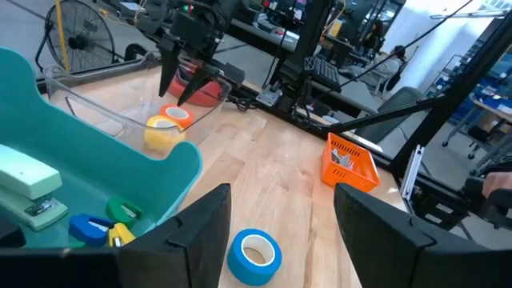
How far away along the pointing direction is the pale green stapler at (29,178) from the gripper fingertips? Only counting the approach direction, the pale green stapler at (29,178) is forward of the fingertip plane by 10.7 centimeters.
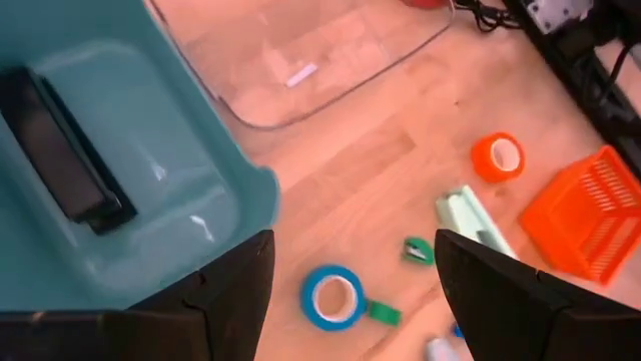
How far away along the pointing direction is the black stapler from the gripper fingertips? Only counting the approach direction, the black stapler is forward of the fingertip plane by 14.2 centimeters.
